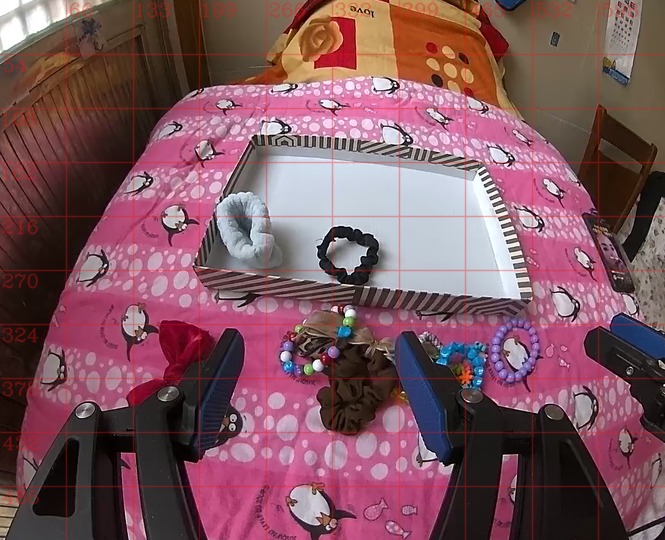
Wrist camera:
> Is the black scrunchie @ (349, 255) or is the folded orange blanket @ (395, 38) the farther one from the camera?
The folded orange blanket.
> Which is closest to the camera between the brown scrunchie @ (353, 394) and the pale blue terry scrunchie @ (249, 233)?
The brown scrunchie.
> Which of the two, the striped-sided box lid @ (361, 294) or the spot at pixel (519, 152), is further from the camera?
The spot at pixel (519, 152).
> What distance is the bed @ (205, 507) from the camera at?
17 cm.
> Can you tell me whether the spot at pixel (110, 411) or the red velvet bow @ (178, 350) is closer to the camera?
The spot at pixel (110, 411).
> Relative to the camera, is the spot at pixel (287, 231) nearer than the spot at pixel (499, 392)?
No.
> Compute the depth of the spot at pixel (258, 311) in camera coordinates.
27 cm.
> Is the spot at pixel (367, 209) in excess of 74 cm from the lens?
No.
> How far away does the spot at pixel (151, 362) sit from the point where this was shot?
23 cm.
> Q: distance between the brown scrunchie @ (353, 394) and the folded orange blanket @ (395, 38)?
67 cm.
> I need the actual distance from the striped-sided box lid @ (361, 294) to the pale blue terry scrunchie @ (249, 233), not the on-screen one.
13 cm.
